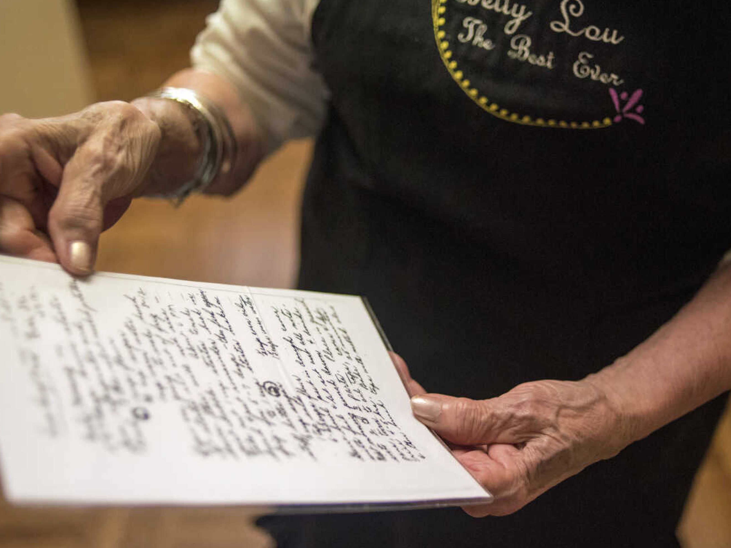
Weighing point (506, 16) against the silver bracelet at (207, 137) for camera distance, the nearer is point (506, 16).
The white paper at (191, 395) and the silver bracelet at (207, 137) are 24.9 cm apart.
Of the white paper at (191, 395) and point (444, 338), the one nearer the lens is the white paper at (191, 395).
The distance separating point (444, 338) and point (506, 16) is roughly 22.0 cm.
